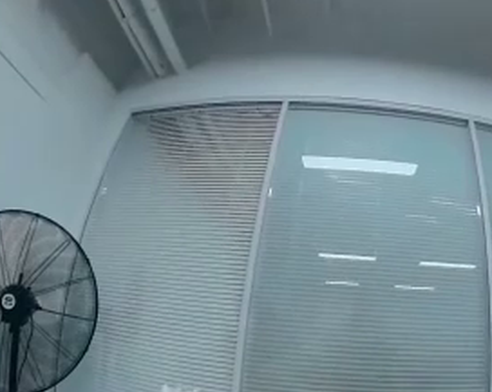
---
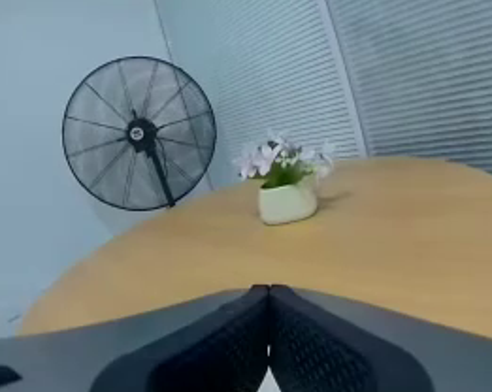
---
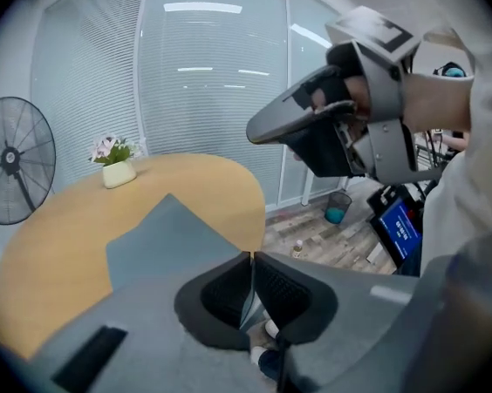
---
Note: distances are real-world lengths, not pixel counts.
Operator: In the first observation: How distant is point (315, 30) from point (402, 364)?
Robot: about 2.31 m
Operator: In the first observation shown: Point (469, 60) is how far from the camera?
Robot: about 1.58 m
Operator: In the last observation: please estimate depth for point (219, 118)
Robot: about 0.82 m
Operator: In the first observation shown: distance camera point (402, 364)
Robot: about 0.80 m
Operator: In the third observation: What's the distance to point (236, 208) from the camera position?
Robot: about 0.27 m
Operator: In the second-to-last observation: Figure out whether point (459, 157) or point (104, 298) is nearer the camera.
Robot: point (104, 298)
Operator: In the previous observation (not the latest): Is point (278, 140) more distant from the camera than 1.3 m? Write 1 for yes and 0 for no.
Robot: 0
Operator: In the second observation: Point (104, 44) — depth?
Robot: about 1.49 m
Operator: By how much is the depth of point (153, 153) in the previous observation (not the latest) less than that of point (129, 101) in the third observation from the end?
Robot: 0.68 m
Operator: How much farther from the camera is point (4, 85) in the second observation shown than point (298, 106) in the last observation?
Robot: 1.15 m
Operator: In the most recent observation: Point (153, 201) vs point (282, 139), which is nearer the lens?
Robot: point (282, 139)
